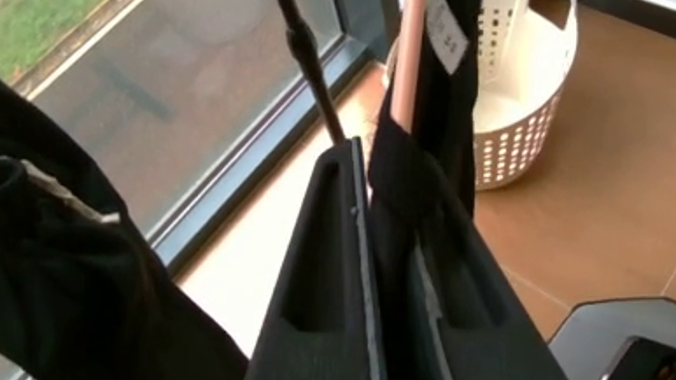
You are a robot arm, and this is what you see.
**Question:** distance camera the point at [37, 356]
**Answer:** 13 inches

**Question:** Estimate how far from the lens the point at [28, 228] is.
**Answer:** 15 inches

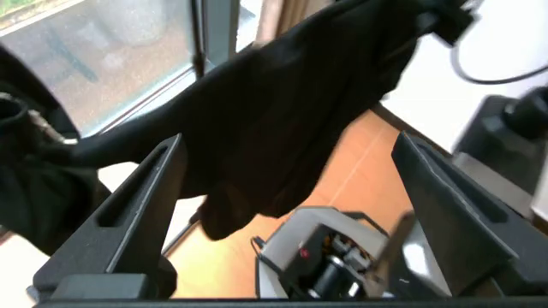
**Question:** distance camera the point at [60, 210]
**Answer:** 11 inches

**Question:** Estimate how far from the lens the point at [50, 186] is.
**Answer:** 11 inches

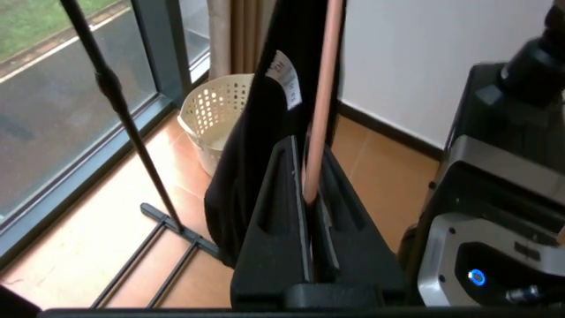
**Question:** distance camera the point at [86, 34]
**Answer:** 16 inches

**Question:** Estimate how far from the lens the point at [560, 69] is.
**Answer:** 16 inches

